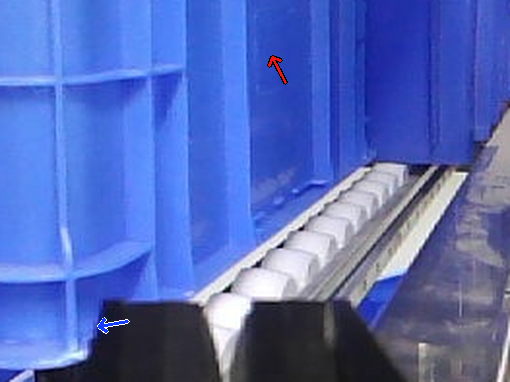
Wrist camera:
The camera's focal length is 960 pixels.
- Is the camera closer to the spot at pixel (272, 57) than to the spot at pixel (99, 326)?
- no
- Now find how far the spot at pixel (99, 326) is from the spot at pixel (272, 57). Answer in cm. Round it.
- approx. 35 centimeters
